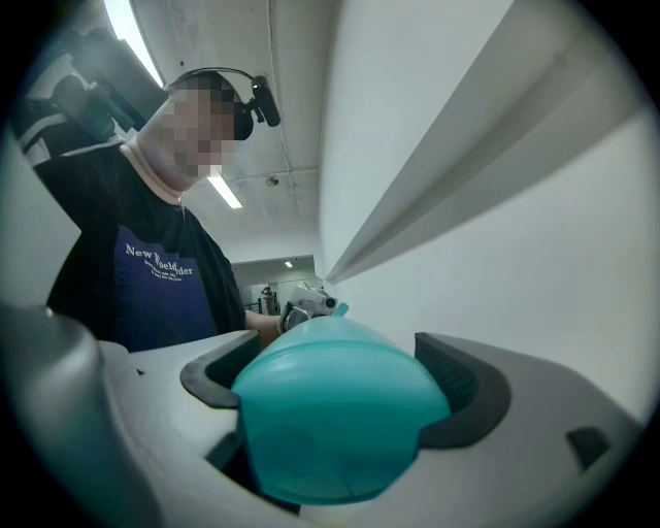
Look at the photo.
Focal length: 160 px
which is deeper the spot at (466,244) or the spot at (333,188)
spot at (333,188)

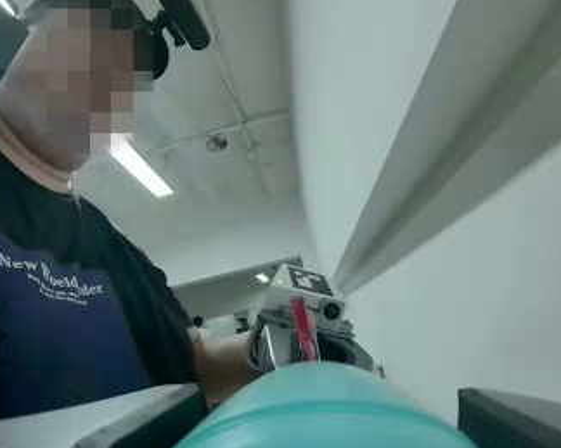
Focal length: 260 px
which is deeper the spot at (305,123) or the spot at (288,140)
spot at (288,140)

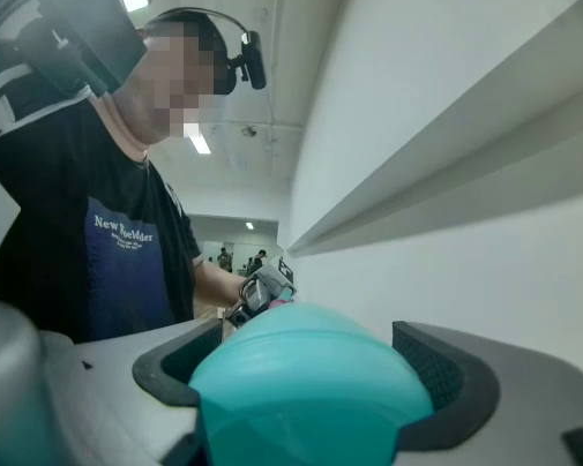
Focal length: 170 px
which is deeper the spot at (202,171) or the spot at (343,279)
spot at (202,171)

